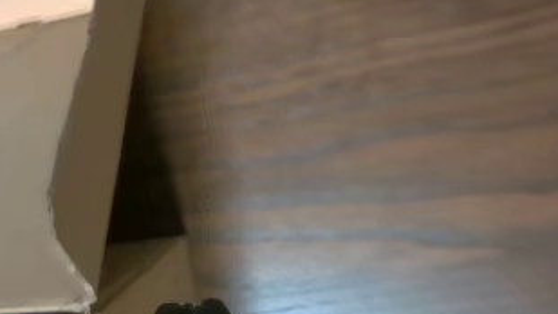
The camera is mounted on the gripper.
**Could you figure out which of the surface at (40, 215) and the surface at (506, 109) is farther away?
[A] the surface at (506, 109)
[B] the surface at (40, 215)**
A

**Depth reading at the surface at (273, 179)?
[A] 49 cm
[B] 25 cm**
B

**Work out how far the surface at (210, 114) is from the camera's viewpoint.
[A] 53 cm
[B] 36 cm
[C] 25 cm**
C

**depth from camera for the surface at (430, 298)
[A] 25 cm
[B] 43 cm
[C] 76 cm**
A

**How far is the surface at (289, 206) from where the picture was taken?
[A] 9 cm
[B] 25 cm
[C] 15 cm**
B

